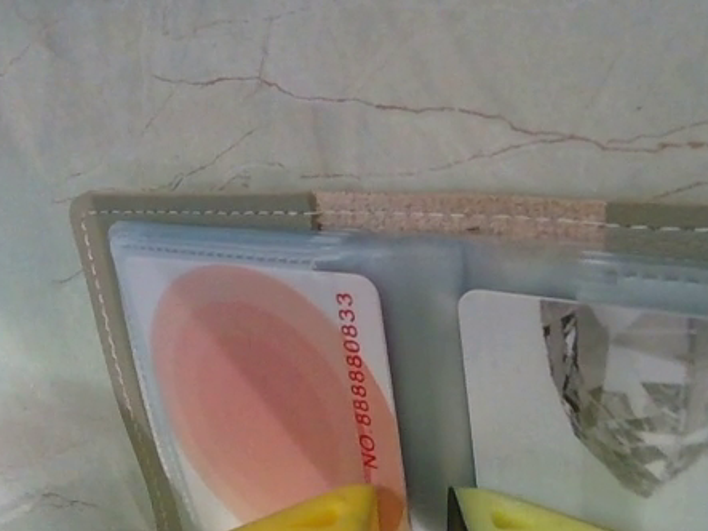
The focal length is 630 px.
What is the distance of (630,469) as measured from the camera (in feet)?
0.223

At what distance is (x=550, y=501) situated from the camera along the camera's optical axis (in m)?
0.076

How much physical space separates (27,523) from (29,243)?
103 millimetres

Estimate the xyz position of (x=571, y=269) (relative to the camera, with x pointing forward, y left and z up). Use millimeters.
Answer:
(70, -25, 0)

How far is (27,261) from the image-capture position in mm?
166

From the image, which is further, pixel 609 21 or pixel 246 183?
pixel 246 183

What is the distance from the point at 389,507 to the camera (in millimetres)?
91

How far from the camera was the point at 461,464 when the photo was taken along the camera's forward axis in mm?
83

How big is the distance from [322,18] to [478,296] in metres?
0.047

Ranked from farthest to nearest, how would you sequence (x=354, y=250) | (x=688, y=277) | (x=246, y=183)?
(x=246, y=183)
(x=354, y=250)
(x=688, y=277)

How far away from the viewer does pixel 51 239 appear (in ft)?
0.511

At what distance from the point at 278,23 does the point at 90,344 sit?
0.317ft

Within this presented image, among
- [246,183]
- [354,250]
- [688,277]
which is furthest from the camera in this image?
[246,183]

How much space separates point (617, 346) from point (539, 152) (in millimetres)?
25

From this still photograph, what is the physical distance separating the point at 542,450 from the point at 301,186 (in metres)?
0.054

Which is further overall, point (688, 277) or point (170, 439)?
point (170, 439)

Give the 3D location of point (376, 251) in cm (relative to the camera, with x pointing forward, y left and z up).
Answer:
(8.4, -0.3, 0.2)

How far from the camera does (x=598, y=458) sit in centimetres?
7.0

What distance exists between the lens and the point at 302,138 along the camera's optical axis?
0.099 m

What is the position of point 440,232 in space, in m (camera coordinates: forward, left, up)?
(0.085, -0.012, 0.004)

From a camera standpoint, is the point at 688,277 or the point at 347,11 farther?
the point at 347,11

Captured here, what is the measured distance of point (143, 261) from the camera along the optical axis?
108 mm
